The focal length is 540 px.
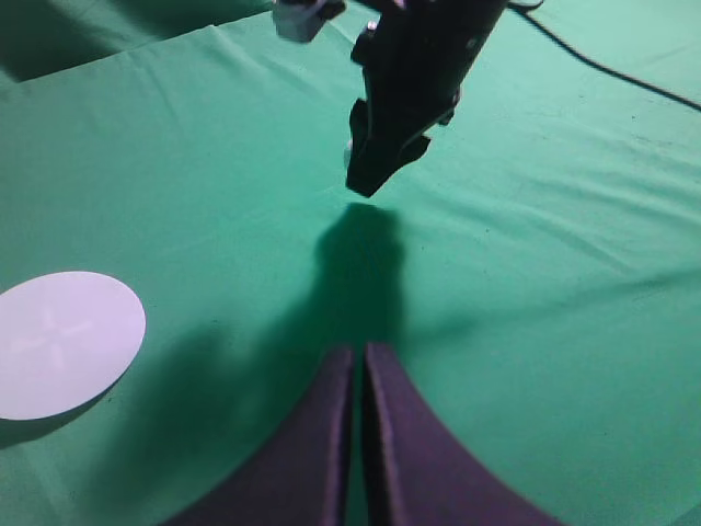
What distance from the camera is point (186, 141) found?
0.526 meters

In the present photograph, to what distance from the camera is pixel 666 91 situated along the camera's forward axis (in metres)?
0.523

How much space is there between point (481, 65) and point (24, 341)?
49.4 cm

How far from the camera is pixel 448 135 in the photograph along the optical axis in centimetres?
50.3

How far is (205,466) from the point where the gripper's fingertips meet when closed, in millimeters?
229

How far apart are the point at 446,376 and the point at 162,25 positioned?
1.955ft

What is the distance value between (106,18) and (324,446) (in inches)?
28.52

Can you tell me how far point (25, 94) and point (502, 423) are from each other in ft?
1.989

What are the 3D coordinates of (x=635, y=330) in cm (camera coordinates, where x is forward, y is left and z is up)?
(34.8, -18.3, -5.5)

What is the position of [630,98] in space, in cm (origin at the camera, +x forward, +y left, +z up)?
(52.0, -26.8, 14.0)

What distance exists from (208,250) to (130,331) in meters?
0.085

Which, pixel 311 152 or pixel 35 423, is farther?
pixel 311 152

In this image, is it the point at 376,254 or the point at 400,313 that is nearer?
the point at 400,313

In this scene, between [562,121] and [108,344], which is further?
[562,121]

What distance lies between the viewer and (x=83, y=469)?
0.314m

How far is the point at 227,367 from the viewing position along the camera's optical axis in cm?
35.3

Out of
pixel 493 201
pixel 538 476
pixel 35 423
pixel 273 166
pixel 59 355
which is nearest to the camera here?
pixel 538 476

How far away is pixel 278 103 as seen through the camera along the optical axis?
1.841 feet

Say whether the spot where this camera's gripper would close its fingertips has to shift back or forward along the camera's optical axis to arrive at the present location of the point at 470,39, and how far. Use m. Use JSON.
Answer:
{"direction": "forward", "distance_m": 0.172}

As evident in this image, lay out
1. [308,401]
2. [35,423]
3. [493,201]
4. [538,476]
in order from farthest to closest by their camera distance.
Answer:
[493,201]
[35,423]
[538,476]
[308,401]

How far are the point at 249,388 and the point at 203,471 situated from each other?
0.177ft

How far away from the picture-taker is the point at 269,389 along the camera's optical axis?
34.0 centimetres

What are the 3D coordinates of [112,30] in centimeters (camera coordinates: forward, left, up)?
(67.1, 29.4, 26.5)

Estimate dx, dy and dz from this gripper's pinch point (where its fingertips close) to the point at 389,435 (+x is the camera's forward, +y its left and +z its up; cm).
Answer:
(-3.9, -0.4, 0.3)

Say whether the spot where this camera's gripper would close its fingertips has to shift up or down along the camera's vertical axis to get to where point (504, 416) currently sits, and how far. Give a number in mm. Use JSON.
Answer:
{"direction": "down", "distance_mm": 69}

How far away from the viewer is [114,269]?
1.375 ft

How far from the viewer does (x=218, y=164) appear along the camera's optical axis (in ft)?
1.636
